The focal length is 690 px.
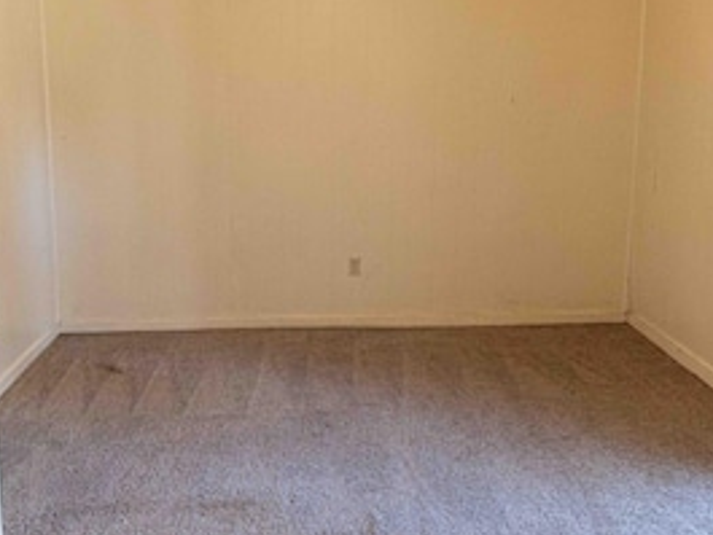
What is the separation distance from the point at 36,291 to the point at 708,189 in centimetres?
355

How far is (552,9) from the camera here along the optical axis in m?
3.90

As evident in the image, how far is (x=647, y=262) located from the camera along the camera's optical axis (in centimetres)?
410

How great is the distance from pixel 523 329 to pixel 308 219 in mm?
1460

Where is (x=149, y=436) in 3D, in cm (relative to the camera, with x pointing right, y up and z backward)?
(-89, -69, -298)

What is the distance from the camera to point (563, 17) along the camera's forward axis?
3.92 metres

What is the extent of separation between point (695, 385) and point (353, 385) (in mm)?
1673

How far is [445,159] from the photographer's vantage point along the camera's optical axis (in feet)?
13.4

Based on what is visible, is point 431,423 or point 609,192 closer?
point 431,423

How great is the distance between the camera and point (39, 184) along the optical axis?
3.74 meters

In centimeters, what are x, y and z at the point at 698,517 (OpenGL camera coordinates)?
(115, -83, -253)

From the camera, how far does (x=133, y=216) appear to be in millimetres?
4000

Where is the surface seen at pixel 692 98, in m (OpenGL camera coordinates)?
(1.72, 0.89, -3.52)

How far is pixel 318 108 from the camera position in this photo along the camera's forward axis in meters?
3.93

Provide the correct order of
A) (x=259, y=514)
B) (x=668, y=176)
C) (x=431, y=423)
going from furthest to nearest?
(x=668, y=176) → (x=431, y=423) → (x=259, y=514)

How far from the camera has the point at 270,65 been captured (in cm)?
384

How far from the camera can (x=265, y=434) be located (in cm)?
302

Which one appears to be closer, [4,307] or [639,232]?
[4,307]

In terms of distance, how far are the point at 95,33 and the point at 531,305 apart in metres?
3.06

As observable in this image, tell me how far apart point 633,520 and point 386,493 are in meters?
0.84

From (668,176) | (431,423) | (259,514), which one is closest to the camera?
(259,514)

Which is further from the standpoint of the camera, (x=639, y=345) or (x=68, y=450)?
(x=639, y=345)

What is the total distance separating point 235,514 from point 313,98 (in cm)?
234
